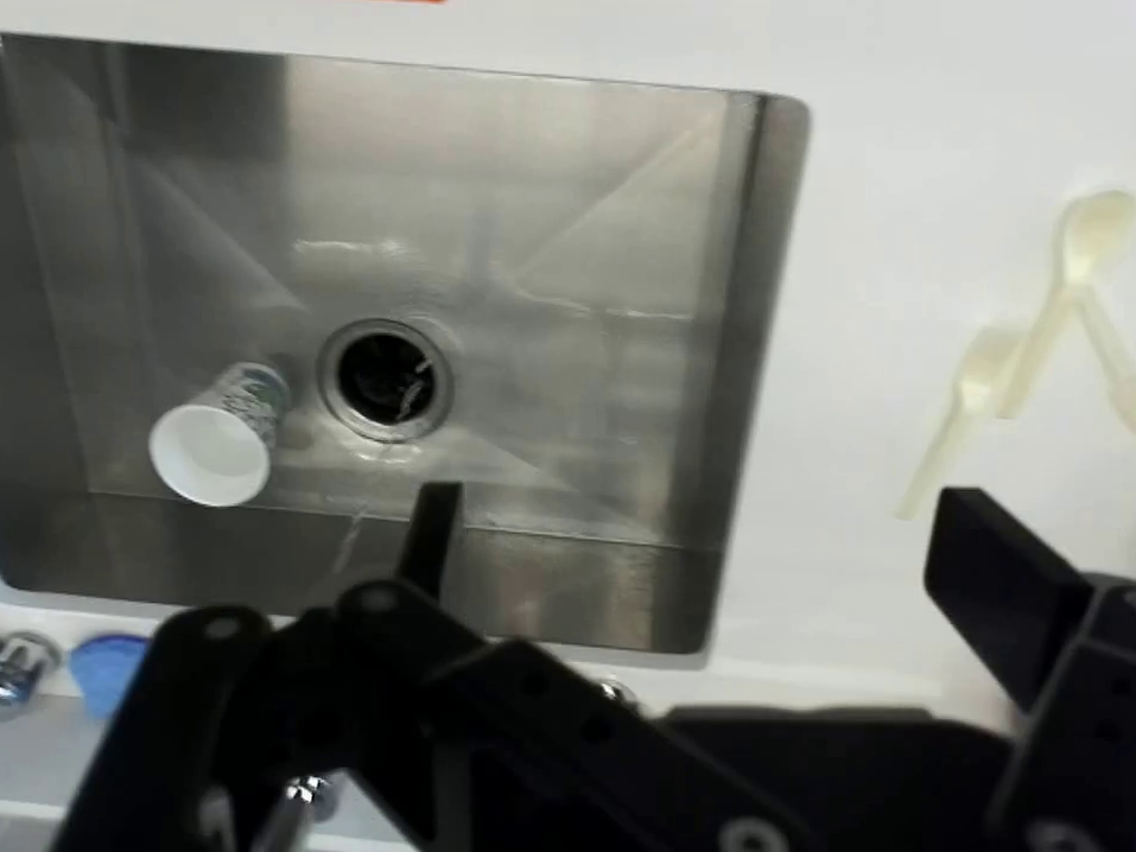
- What does the round dark drain at [384, 363] measure across? No need to be exact.
- 86 millimeters
- Is the white patterned paper cup at [215, 434] more than 200 millimeters in width?
- No
- Give an estimate of the overall length of the white patterned paper cup at [215, 434]. No need to be exact.
- 122 millimeters
- Kindly provide the distance between the white patterned paper cup at [215, 434] and the round dark drain at [384, 363]. No need to be exact.
- 156 millimeters
